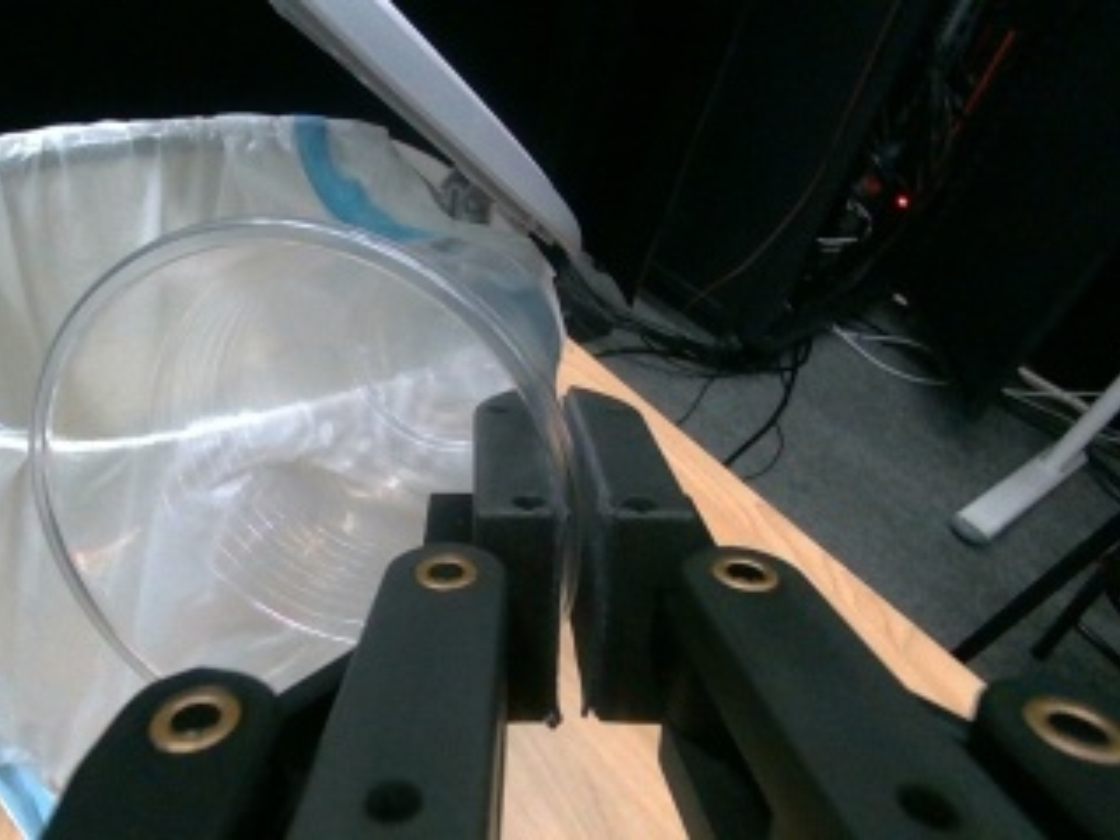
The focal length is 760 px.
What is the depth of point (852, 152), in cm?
137.0
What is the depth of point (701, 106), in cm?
141.5
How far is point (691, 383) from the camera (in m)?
1.736
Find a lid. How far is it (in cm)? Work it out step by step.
Pixel: (498, 169)
Endpoints: (424, 130), (463, 86)
Span in pixels = sqrt((463 - 424)^2 + (130 - 86)^2) = 59 px
Physical span: about 1.3 cm
Depth = focal length * physical span / span in pixels = 760 * 1.3 / 59 = 16.7 cm
